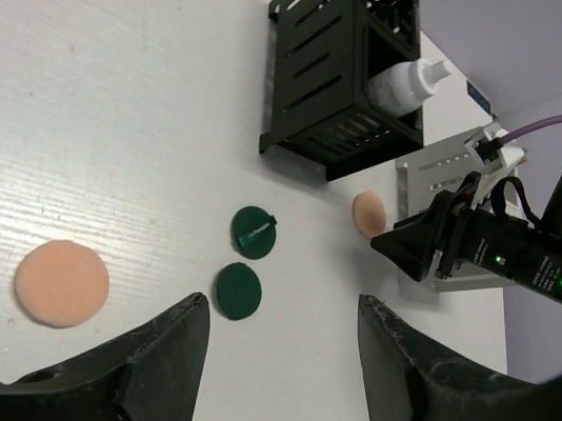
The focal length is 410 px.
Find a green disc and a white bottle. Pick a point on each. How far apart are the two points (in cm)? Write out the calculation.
Green disc: at (238, 284), depth ≈ 38.5 cm
White bottle: at (400, 89), depth ≈ 36.2 cm
Offset across the image ≈ 22.6 cm
Depth offset = 38.5 − 36.2 = 2.3 cm
Total distance = √(offset across the image² + depth offset²) = √(22.6² + 2.3²) = 22.7 cm
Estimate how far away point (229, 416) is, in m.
0.366
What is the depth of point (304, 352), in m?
0.434
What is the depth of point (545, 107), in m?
0.863
